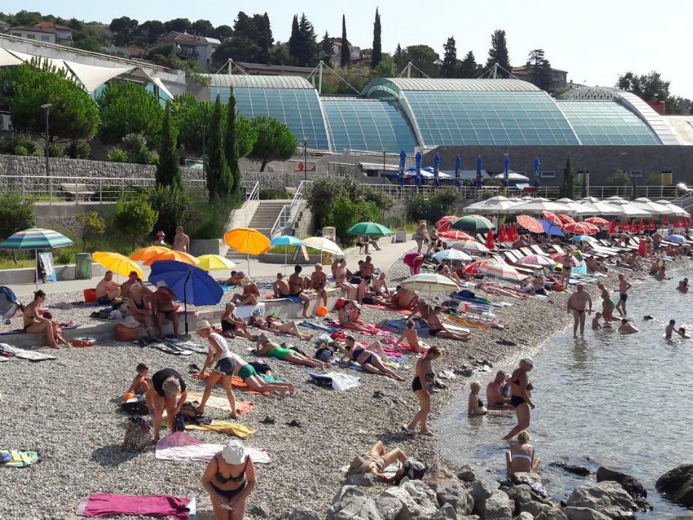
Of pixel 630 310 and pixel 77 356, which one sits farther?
pixel 630 310

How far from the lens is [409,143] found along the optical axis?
2312 inches

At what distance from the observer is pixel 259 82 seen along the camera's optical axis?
2598 inches

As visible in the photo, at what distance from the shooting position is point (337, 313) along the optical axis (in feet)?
60.5

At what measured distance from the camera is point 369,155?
55.6 meters

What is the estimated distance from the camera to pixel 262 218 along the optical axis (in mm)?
29148

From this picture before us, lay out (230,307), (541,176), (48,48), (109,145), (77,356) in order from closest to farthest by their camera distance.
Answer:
(77,356) → (230,307) → (109,145) → (48,48) → (541,176)

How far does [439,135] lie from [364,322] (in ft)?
139

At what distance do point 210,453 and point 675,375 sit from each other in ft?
37.5

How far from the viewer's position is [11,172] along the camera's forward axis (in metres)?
25.9

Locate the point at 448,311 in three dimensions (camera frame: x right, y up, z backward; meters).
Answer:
(2.34, -1.17, -20.51)

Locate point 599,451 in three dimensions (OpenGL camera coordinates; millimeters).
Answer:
(3459, -2618, -12261)

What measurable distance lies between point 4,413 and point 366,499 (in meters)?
4.22

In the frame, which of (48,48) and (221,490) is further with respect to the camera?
(48,48)

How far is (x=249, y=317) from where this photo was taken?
15.8 m

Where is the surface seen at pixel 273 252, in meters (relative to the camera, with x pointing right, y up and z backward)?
(-2.05, 0.22, -24.96)

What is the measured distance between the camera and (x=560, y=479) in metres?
11.0

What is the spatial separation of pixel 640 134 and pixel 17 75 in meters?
42.7

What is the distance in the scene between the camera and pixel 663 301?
28139 millimetres

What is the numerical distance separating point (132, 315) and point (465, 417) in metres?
5.42

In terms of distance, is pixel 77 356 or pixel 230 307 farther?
pixel 230 307

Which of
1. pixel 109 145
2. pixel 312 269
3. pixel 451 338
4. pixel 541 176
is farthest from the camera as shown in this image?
pixel 541 176

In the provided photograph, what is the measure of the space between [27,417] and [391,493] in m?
4.03
